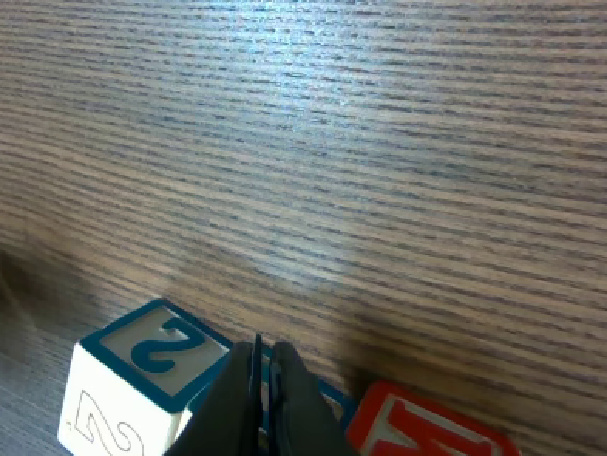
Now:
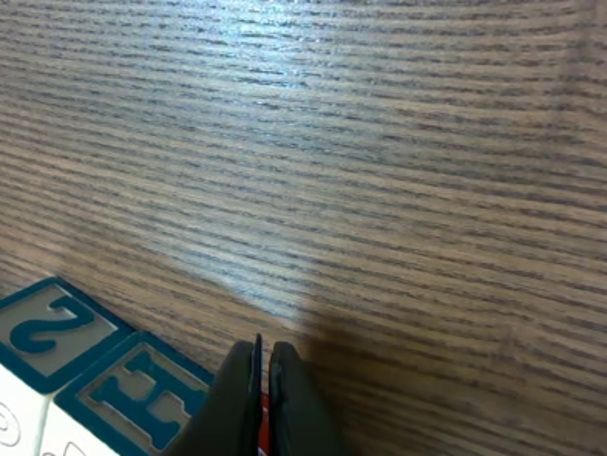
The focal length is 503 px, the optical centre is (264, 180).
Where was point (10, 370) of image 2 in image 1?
[138, 390]
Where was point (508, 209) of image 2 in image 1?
out of view
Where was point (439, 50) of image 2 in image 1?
[603, 79]
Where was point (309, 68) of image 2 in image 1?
[456, 96]
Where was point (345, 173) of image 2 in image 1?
[490, 202]
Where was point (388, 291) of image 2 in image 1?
[534, 323]
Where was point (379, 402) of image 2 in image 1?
[517, 440]
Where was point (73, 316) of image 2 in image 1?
[185, 337]
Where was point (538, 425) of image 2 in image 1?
out of view
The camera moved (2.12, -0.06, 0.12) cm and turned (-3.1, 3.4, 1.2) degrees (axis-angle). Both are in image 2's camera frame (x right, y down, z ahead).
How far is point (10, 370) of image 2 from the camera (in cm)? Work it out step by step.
In image 1: (138, 390)
Lens distortion: small
Without the rotation = (138, 390) rotated by (3.1, -3.4, -1.2) degrees = (113, 365)
Disparity in x = 113 - 10 = 103 px
Pixels from centre = 113 - 264 = -151 px
Depth = (focal length * move right - pixels from centre * move ahead) / disparity = (503 * 2.12 - (-151) * 0.12) / 103 = (1066.36 - (-18.12)) / 103 = 1084.48 / 103 = 10.5 cm
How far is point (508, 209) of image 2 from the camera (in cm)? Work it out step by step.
In image 1: out of view, so can't triangulate
Depth ~ 8.2 cm
